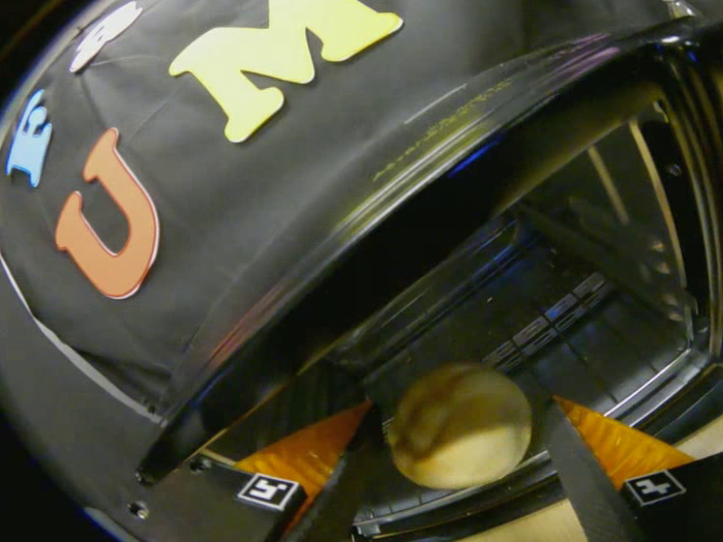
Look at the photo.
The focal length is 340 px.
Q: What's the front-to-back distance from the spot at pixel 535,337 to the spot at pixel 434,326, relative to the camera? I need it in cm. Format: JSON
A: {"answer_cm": 8.8}
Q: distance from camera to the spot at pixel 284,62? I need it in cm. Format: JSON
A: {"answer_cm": 42.2}
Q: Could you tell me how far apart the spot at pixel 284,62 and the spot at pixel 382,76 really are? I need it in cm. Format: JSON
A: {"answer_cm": 16.9}
